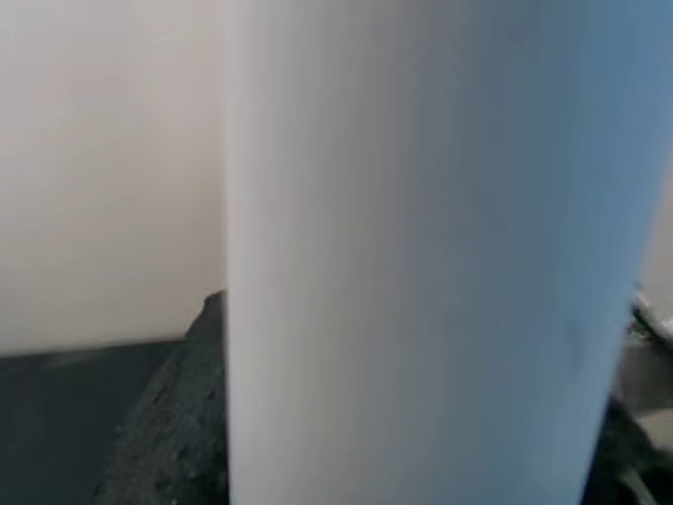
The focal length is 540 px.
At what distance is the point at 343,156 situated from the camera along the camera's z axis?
0.049 meters

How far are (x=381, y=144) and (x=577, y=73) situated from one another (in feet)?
0.057

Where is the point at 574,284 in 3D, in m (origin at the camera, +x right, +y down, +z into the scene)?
(0.024, 0.003, 0.054)

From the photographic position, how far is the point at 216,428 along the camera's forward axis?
0.062 m

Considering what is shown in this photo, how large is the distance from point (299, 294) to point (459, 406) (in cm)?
2.0

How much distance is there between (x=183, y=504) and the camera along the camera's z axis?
0.057 meters

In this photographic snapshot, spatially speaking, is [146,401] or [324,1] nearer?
[324,1]

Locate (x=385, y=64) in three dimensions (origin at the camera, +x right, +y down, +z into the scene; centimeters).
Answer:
(0.4, -1.6, 4.6)

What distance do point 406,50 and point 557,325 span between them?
0.031 m

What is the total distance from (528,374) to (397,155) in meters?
0.027

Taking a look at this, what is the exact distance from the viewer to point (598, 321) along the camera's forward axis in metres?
0.057

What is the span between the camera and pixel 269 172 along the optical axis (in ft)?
0.174

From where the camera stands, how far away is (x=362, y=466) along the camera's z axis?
5.8cm

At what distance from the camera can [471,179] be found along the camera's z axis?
0.048 m

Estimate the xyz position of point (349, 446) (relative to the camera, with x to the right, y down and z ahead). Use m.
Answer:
(0.001, 0.021, 0.057)

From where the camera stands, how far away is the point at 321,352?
55mm

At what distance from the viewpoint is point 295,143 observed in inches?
1.99

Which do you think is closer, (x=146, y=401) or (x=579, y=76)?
(x=579, y=76)
